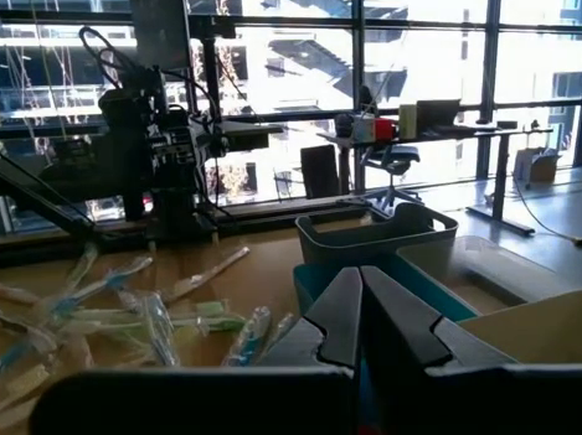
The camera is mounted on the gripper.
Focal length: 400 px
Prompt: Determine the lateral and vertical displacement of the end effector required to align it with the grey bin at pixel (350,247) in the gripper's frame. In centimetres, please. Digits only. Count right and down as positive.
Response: (1.7, 14.9)

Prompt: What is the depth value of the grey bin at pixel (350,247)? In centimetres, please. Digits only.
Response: 47.2

